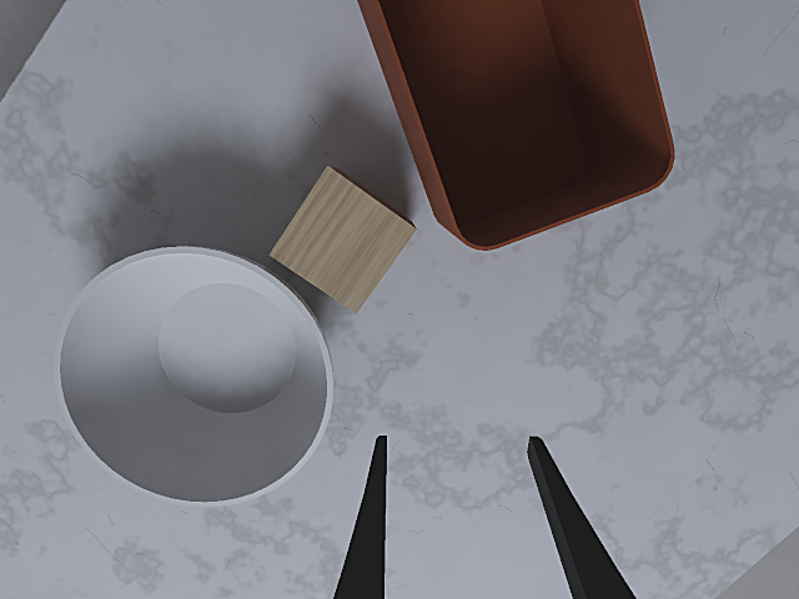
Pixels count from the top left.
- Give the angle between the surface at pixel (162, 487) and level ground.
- 83°.
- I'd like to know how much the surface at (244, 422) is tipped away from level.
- 52°.
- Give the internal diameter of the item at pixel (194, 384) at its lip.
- 0.159 metres.
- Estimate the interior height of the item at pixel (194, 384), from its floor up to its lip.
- 0.065 metres.
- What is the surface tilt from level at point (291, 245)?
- 0°.
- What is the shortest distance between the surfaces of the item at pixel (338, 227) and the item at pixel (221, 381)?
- 0.007 metres.
